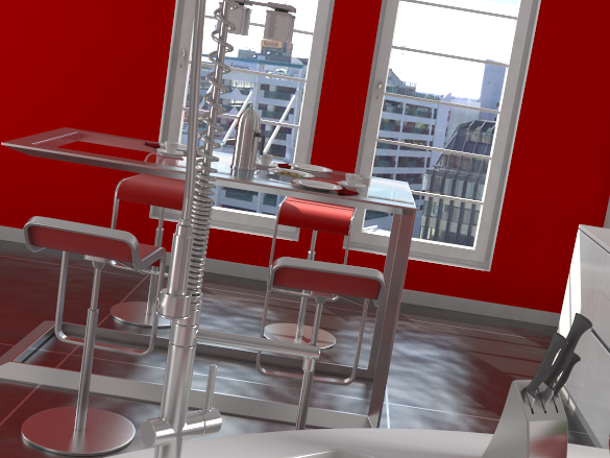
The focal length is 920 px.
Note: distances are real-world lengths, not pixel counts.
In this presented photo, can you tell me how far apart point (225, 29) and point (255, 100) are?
4.90m

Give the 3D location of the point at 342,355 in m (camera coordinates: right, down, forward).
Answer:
(0.20, 0.67, 4.95)

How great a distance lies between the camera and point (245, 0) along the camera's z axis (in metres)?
3.91

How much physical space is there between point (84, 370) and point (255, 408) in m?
0.80

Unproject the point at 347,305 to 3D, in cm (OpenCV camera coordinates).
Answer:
(28, 49, 594)

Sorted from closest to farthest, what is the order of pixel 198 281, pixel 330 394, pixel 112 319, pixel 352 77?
pixel 198 281, pixel 330 394, pixel 112 319, pixel 352 77

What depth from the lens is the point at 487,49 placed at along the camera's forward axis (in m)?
5.99

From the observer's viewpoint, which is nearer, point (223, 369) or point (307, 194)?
point (307, 194)

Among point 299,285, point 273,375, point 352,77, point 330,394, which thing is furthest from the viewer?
point 352,77

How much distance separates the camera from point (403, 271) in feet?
12.5

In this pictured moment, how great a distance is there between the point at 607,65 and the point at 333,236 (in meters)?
2.10

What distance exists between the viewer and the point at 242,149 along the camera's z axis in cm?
408

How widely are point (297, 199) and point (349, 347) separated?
0.86 m

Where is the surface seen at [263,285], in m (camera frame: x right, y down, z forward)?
(-0.27, 0.37, 6.12)

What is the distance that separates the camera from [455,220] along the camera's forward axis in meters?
6.21

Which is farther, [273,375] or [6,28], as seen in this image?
[6,28]

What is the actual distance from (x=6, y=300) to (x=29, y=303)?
0.12 meters

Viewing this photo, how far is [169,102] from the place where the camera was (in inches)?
244

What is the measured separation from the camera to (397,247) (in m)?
3.87

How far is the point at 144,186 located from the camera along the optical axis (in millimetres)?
4877

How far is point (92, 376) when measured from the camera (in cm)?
406

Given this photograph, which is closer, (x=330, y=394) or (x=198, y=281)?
(x=198, y=281)

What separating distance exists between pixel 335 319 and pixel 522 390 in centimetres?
400
